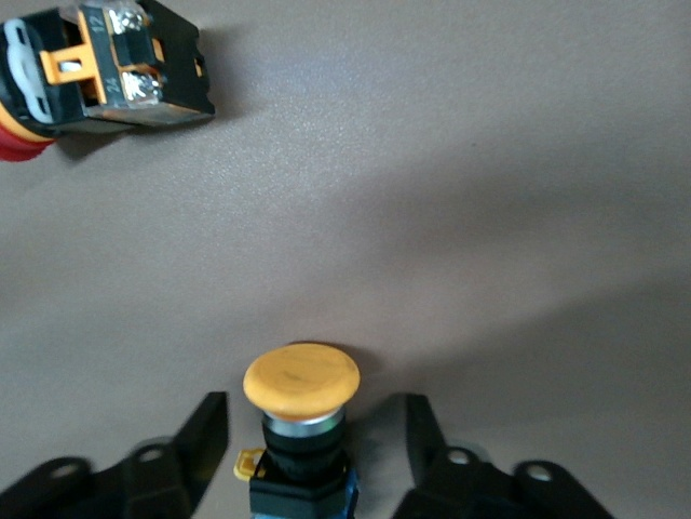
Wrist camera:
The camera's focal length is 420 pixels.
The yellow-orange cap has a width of 3.8 centimeters.
